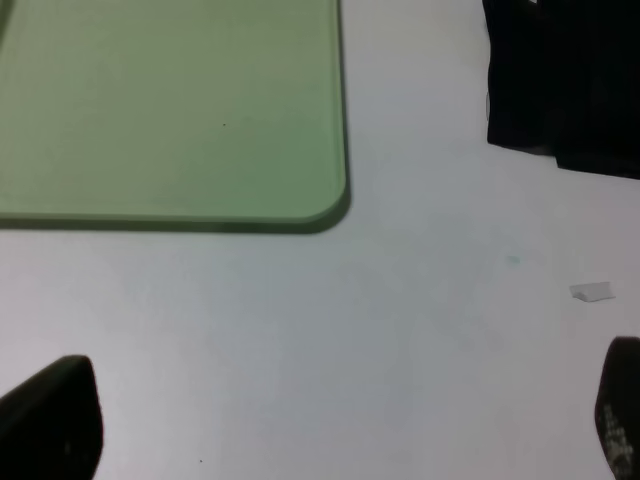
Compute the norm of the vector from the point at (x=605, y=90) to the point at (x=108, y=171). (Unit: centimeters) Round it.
37 centimeters
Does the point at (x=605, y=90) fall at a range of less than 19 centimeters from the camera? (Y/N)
N
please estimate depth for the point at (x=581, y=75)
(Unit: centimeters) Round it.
47 centimeters
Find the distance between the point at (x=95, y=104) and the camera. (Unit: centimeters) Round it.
45 centimeters
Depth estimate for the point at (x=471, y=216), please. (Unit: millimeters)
423 millimeters
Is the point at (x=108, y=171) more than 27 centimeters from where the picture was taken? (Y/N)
Y
